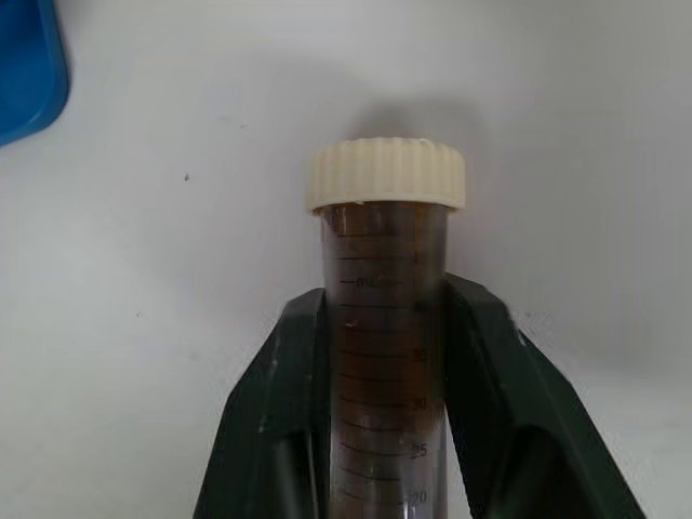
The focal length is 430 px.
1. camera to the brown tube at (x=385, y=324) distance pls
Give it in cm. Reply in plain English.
The brown tube at (x=385, y=324) sits 8 cm from the camera.
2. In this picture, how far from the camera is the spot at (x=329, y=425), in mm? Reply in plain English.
The range from the camera to the spot at (x=329, y=425) is 79 mm.
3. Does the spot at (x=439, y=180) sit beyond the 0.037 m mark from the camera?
yes
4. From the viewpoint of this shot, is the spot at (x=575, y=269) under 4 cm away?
no
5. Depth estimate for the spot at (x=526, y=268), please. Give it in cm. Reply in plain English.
The range from the camera to the spot at (x=526, y=268) is 9 cm.
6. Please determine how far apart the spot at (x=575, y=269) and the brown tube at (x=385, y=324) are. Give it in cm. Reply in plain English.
As the crow flies, the spot at (x=575, y=269) to the brown tube at (x=385, y=324) is 5 cm.
